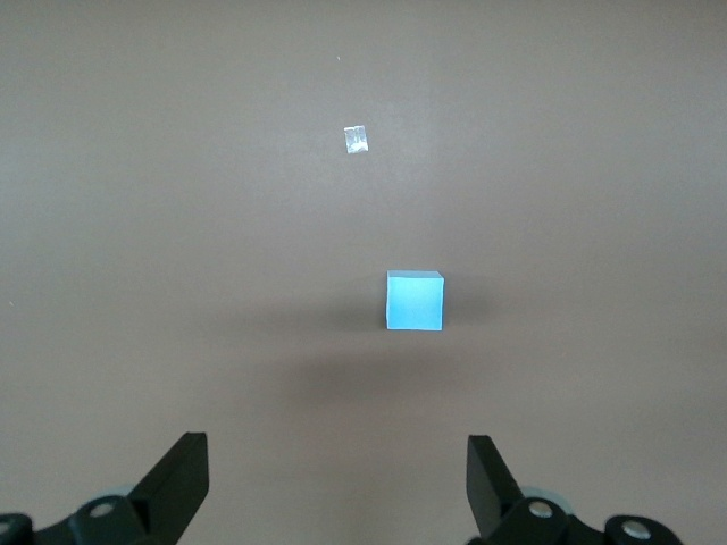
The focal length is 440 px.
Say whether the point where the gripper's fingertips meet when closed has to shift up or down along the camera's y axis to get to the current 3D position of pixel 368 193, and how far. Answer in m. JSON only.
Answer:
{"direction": "up", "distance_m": 0.163}

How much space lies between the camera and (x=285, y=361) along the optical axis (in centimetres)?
56.7

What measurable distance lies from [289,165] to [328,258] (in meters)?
0.121

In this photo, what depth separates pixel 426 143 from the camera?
0.519 m

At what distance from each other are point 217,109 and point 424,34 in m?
0.254

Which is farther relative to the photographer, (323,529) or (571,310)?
(323,529)

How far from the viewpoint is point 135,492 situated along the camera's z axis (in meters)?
0.116

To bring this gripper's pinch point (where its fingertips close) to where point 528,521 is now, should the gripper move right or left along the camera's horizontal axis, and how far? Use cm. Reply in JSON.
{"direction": "right", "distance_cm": 4.7}

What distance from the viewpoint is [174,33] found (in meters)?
0.499

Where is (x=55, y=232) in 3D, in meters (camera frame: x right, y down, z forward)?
(-0.386, -0.056, 0.540)

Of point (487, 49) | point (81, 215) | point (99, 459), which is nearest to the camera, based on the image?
point (487, 49)

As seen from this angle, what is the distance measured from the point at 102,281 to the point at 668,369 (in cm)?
73.2

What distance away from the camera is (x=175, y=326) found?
22.03 inches

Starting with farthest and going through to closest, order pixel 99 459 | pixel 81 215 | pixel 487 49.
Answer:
1. pixel 99 459
2. pixel 81 215
3. pixel 487 49

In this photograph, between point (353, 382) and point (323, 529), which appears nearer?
point (353, 382)

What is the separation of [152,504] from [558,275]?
1.721 feet

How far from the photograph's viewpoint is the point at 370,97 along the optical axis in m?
0.510

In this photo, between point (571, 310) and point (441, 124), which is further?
point (571, 310)

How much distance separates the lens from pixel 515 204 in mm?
530

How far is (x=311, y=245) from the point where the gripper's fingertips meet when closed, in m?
0.394

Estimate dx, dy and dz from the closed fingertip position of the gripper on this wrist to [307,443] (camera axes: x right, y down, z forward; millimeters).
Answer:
(-69, 159, 422)

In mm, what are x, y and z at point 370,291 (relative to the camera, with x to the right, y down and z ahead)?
(5, 17, 550)

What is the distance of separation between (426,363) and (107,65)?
1.717 feet

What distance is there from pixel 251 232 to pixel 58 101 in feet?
0.885

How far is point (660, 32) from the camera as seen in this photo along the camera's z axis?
1.626ft

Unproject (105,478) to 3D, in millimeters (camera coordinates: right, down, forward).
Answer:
(-359, 276, 597)

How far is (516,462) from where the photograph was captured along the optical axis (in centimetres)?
58.8
